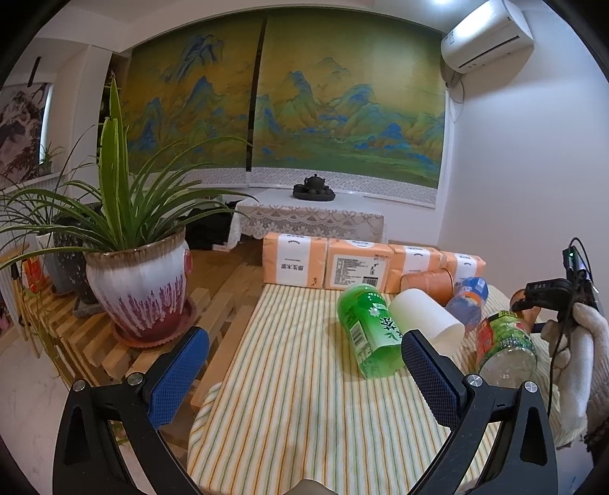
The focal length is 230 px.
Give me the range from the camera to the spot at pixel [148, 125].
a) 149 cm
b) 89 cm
a)
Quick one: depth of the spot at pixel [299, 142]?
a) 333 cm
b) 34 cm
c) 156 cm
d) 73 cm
c)
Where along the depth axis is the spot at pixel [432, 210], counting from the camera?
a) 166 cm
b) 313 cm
a)
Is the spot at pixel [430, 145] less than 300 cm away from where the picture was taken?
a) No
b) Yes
b)
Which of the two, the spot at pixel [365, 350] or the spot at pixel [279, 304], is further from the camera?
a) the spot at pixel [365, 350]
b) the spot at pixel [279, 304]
b)
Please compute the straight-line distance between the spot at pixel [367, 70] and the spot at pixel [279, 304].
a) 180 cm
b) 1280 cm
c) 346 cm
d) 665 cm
a)
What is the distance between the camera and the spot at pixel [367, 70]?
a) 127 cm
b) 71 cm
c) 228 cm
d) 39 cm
a)
